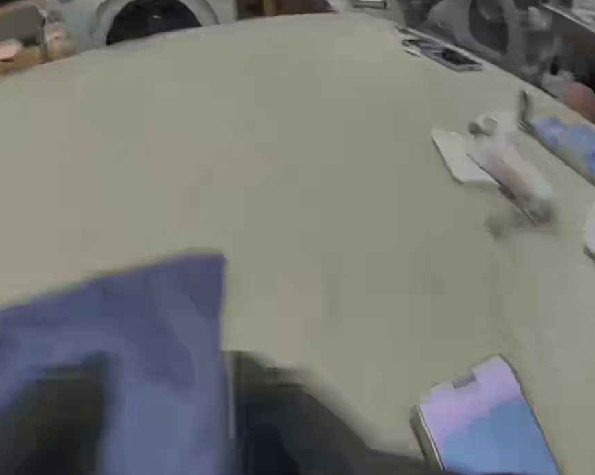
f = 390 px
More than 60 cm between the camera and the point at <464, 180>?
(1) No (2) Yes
(1) No
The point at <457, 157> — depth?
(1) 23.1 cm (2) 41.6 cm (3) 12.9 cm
(2) 41.6 cm
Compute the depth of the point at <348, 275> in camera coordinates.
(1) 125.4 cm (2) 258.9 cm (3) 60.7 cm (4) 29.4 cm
(4) 29.4 cm
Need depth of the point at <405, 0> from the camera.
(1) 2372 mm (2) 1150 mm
(2) 1150 mm
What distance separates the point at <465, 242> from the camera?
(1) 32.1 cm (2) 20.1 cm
(1) 32.1 cm
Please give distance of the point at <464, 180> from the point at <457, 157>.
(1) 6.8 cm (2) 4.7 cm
(2) 4.7 cm
